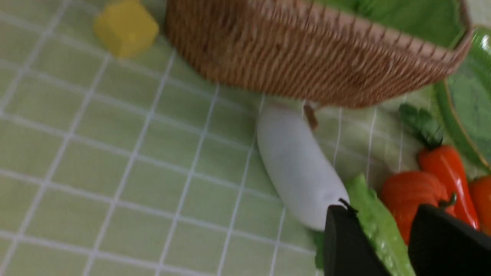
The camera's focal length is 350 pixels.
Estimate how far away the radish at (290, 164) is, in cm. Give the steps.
True size ≈ 5.2 cm
Edge pixels: (268, 175), (321, 150)
Size in the image = √((321 - 268)² + (175 - 150)²) = 59 px
Distance = focal length · true size / size in the image = 350 · 5.2 / 59 = 30.8 cm
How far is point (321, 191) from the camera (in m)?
0.288
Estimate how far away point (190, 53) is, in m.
0.298
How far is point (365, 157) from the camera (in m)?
0.395
